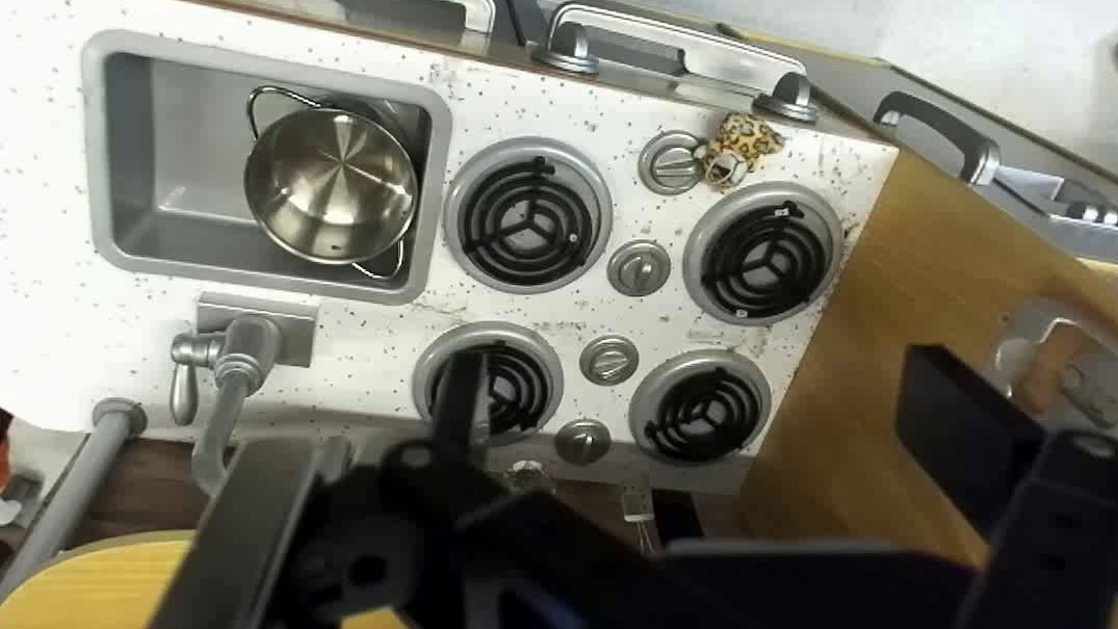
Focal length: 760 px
> From the camera's own point of view, is the steel pot at (x=331, y=187) toward its right or left?
Left.
> Reading the objects left to right like words in a sentence, does the grey faucet come after or before the toy kitchen?
Before.
> Would the grey faucet have a smaller row number than the toy cheetah in an image array where row 0 is the top?
No.
> If a cloth is pulled across the picture starting from the left edge, which gets covered first: the toy kitchen or the grey faucet?
The grey faucet.
> Cutting the print down the middle and keeping only the left piece, would you still have most of the steel pot at (x=331, y=187)?
Yes.
